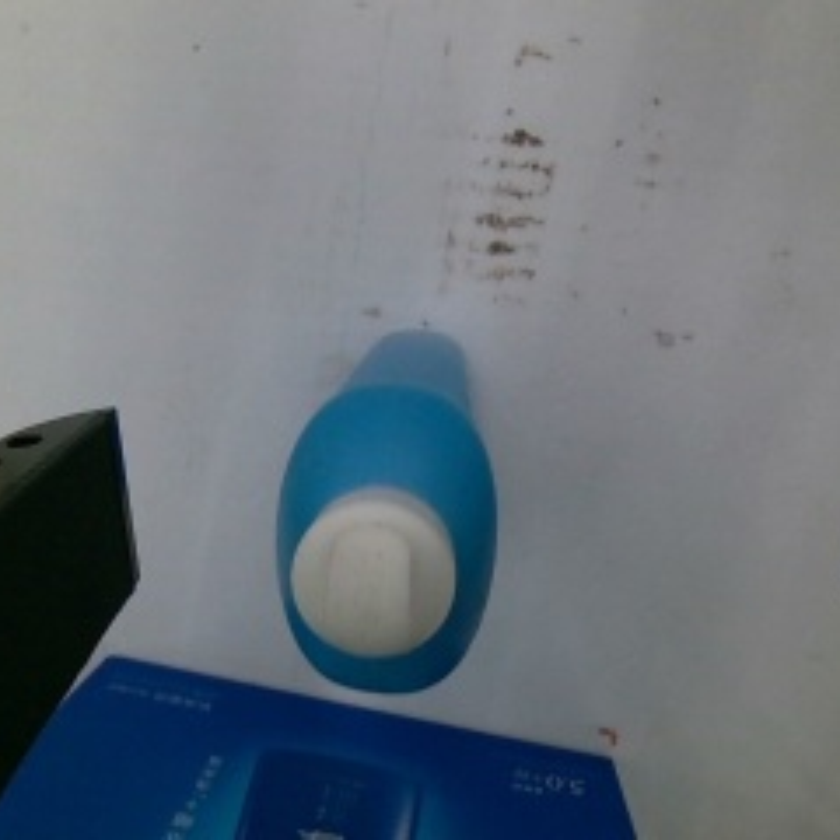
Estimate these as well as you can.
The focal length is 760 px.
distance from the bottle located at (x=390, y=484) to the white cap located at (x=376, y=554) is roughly 2.4cm
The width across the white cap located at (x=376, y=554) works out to 3.1cm.
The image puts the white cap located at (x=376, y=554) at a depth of 14.0cm.
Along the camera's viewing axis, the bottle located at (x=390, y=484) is 16.2cm out.
